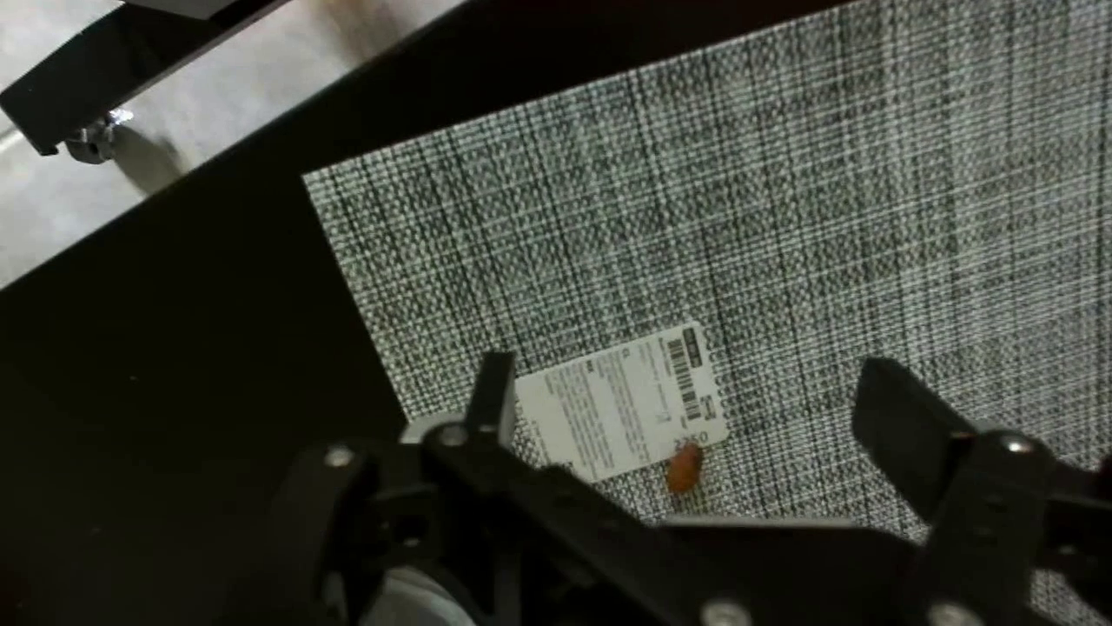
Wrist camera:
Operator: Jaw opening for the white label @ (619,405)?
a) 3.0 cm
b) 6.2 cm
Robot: b) 6.2 cm
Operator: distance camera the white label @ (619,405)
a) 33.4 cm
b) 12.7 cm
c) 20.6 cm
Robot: c) 20.6 cm
